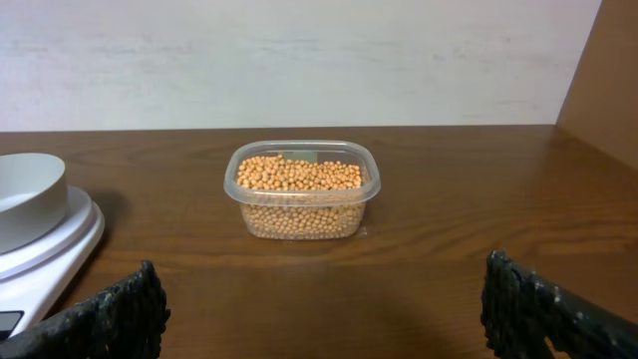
Operator: how far do the fingers have to go forward to get to the white scale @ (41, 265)
1) 15.4 cm
2) 7.6 cm
Robot: 1
Operator: how far left or right do the fingers have to go to be in line with the white scale
1) left by 24.6 cm
2) right by 24.6 cm
Robot: 1
